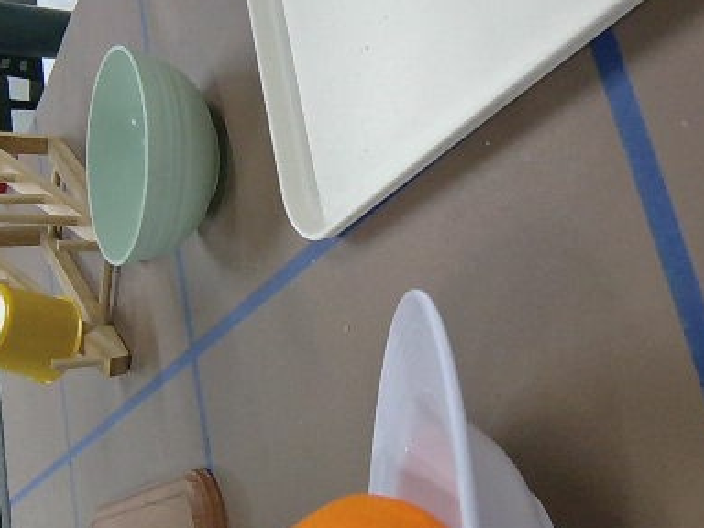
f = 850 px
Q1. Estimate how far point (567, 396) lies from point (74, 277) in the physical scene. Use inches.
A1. about 25.3 in

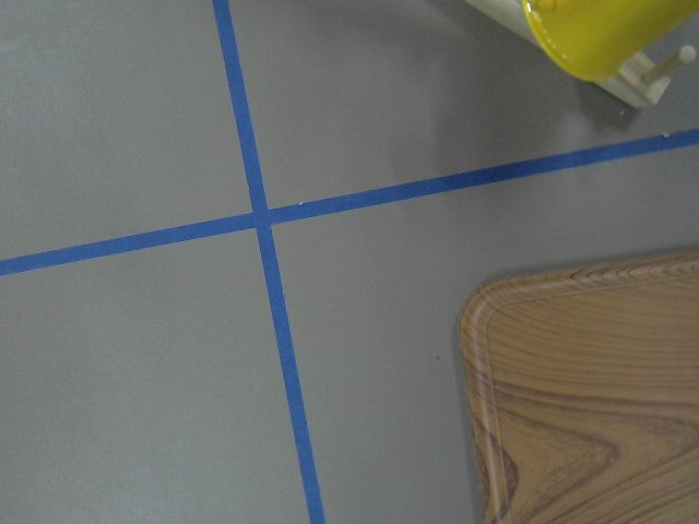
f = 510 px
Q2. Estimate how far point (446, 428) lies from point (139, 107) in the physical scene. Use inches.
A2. about 11.4 in

